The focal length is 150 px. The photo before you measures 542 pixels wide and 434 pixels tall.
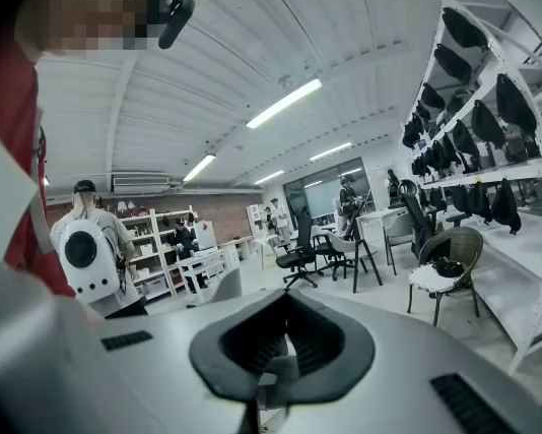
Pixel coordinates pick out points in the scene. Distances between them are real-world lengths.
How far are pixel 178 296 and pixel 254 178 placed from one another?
384.3 cm

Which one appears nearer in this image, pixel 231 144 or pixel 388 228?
pixel 388 228

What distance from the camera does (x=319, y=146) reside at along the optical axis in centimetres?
381.2

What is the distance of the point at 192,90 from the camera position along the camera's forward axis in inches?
61.82

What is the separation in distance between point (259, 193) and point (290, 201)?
1.48 m

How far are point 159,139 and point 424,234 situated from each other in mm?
4000

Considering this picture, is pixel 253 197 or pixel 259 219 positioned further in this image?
pixel 253 197

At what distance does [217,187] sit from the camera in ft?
16.71

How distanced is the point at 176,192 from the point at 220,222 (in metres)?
1.70

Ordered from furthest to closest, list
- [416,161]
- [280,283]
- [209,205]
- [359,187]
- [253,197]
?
[253,197] → [209,205] → [359,187] → [280,283] → [416,161]

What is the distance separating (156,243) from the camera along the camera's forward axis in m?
3.05

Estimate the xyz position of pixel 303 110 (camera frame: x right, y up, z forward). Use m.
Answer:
(0.579, 2.015, 2.471)

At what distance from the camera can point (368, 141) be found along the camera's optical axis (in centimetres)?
363.4

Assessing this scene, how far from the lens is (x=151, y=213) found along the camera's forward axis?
121.65 inches

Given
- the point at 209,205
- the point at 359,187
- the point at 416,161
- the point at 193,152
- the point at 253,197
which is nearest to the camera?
the point at 416,161

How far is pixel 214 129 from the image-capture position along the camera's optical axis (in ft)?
8.31

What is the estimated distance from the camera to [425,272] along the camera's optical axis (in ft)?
2.47

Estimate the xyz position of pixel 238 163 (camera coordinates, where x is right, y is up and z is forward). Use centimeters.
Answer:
(-95.1, 151.6, 417.9)

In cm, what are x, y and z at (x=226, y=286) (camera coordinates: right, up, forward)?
(-33.8, -51.5, 108.2)

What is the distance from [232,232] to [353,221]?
424.6 cm

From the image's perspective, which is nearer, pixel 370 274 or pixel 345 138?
pixel 370 274

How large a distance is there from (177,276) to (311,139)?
4.90 meters

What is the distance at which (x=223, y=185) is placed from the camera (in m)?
5.19
